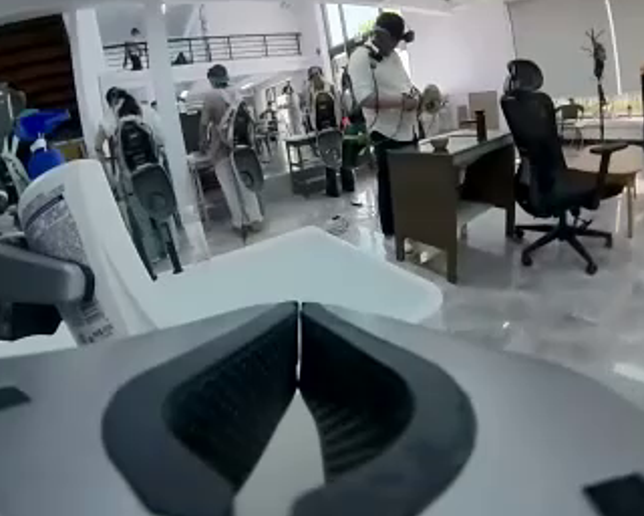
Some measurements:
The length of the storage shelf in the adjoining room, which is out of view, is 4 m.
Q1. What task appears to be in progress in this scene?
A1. A person in a white top and dark cap appears to be handling a device beside a desk, while others stand at work areas in the background, although the exact task is unclear.

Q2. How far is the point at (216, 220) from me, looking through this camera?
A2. approx. 134.1 inches

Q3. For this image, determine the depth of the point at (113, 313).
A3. approx. 7.5 inches

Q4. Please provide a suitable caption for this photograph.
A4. A gripper's view of a bright room where several people stand near desks and tables.

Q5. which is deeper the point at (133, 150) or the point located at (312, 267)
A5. the point at (133, 150)

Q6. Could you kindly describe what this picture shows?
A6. The picture shows a gripper with dark-edged jaws in the foreground, a white container lying near a white surface on the left, and a bright room with a shiny floor, a desk, a black office chair and several standing people beyond.

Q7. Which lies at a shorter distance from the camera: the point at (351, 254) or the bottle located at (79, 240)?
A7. the bottle located at (79, 240)

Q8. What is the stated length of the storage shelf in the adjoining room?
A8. The stated length of the storage shelf is 4 m.

